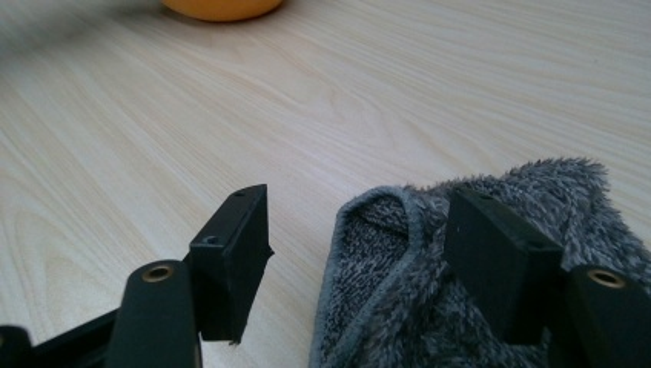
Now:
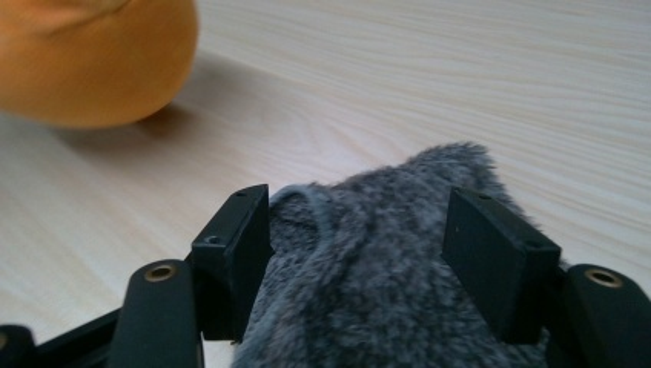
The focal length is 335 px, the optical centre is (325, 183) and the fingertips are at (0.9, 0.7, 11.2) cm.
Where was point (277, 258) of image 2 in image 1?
[354, 262]
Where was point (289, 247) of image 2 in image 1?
[367, 251]
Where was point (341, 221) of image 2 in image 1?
[437, 233]
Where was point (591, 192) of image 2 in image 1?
out of view
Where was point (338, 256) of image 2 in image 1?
[436, 273]
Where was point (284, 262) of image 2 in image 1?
[363, 268]
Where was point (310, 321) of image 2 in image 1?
[405, 344]
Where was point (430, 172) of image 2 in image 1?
[542, 189]
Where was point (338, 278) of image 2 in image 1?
[434, 297]
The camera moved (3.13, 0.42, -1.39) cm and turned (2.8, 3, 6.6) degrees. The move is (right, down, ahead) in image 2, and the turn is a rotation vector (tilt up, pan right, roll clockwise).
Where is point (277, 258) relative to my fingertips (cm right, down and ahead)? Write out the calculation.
Same point in image 1: (354, 262)
Lens distortion: small
Corrected for the turn = (354, 262) rotated by (-2.8, -3, -6.6) degrees = (347, 276)
Parallax in x = 347 - 277 = 70 px
Pixels from centre = 347 - 325 = 22 px
Depth = (focal length * move right - pixels from centre * move ahead) / parallax = (335 * 3.13 - 22 * (-1.39)) / 70 = (1048.55 - (-30.58)) / 70 = 1079.13 / 70 = 15.4 cm
Right of the camera = (x - centre x) * depth / focal length = (277 - 325) * 15.4 / 335 = -2.2 cm
Down from the camera = (y - centre y) * depth / focal length = (258 - 183) * 15.4 / 335 = 3.4 cm
Offset = (right, down, depth) - fingertips = (-2.2, 3.4, 15.4) - (0.9, 0.7, 11.2) = (-3.1, 2.7, 4.2) cm
Would closing now pinch that exact spot? no
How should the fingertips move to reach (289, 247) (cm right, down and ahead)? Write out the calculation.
Same point in image 1: (367, 251)
Lens distortion: small
Corrected for the turn = (367, 251) rotated by (-2.8, -3, -6.6) degrees = (358, 263)
Parallax in x = 358 - 289 = 69 px
Pixels from centre = 358 - 325 = 33 px
Depth = (focal length * move right - pixels from centre * move ahead) / parallax = (335 * 3.13 - 33 * (-1.39)) / 69 = (1048.55 - (-45.87)) / 69 = 1094.42 / 69 = 15.9 cm
Right of the camera = (x - centre x) * depth / focal length = (289 - 325) * 15.9 / 335 = -1.7 cm
Down from the camera = (y - centre y) * depth / focal length = (247 - 183) * 15.9 / 335 = 3.0 cm
Offset = (right, down, depth) - fingertips = (-1.7, 3.0, 15.9) - (0.9, 0.7, 11.2) = (-2.6, 2.3, 4.7) cm
Would closing now pinch that exact spot? no
